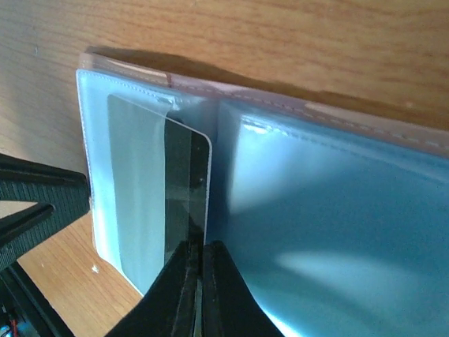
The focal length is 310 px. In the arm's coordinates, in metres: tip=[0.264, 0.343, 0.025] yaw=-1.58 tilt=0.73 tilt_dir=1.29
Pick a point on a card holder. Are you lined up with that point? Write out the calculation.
Card holder: at (328, 201)
Where the gripper would land if it went straight down: (228, 236)
Offset right in the image ~ 0.033 m
Offset up in the image ~ 0.026 m
Image right, in the arm's axes = (cos(yaw), sin(yaw)) = (cos(-1.58), sin(-1.58)) = (-0.009, -1.000)
Image up, in the arm's axes = (-sin(yaw), cos(yaw)) = (1.000, -0.009)
Move = offset right * image right + offset up * image up = 0.033 * (-0.009, -1.000) + 0.026 * (1.000, -0.009) = (0.026, -0.033) m
Target = tip + move = (0.264, 0.343) + (0.026, -0.033) = (0.290, 0.310) m
Distance to move = sqrt(0.026**2 + (-0.033)**2) = 0.042 m
Lined up (within 0.02 m)? 0.042 >= 0.02, so no
